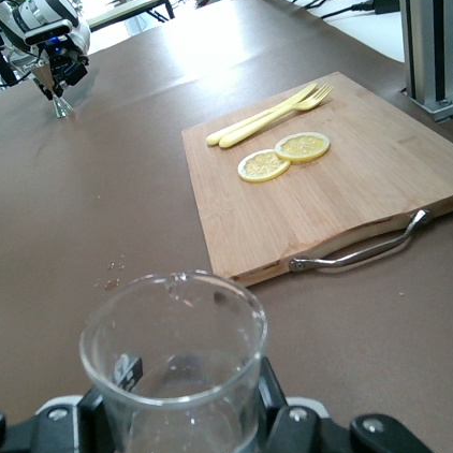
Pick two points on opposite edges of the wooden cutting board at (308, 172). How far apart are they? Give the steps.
Actual size ~ 23.4 cm
Edge pixels: (199, 213), (428, 129)
Size in the image = sqrt((428 - 199)**2 + (213 - 129)**2) = 244 px
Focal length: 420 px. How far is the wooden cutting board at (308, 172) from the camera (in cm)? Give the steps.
Distance from the camera = focal length * actual size / size in the image = 420 * 23.4 / 244 = 40.3 cm
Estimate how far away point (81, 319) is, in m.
0.374
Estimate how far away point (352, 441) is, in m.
0.096
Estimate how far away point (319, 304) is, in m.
0.301
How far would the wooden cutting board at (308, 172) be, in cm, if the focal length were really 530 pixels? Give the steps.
Distance from the camera = focal length * actual size / size in the image = 530 * 23.4 / 244 = 50.8 cm
